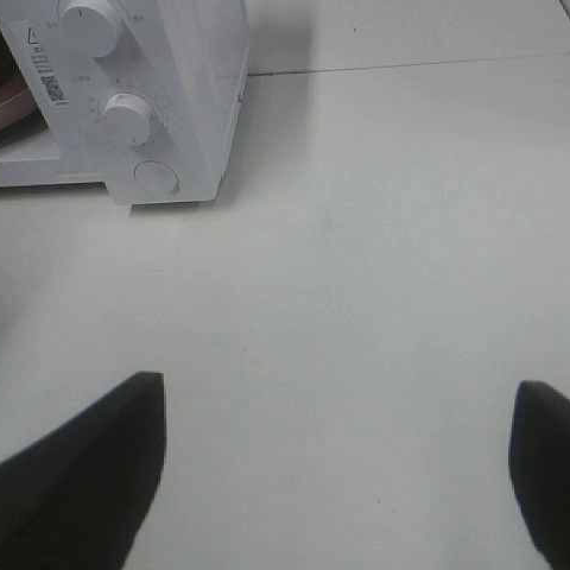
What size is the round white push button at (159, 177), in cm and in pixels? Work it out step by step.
Actual span ~ 3.6 cm
Edge pixels: (134, 177), (177, 177)
Apparent span = 177 - 134 = 43 px
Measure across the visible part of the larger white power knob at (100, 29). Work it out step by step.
Actual span ~ 3.9 cm
Edge pixels: (61, 29), (122, 29)
Apparent span = 122 - 61 = 61 px
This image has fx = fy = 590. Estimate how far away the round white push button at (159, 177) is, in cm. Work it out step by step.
Depth = focal length * actual span / apparent span = 590 * 3.6 / 43 = 49.4 cm
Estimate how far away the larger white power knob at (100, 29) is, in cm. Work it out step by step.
Depth = focal length * actual span / apparent span = 590 * 3.9 / 61 = 37.7 cm
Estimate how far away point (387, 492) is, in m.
0.35
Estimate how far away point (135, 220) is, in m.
0.54
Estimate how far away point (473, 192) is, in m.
0.52
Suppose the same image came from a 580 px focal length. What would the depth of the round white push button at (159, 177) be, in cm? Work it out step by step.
Depth = focal length * actual span / apparent span = 580 * 3.6 / 43 = 48.6 cm
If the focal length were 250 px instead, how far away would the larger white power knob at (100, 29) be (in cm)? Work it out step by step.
Depth = focal length * actual span / apparent span = 250 * 3.9 / 61 = 16.0 cm
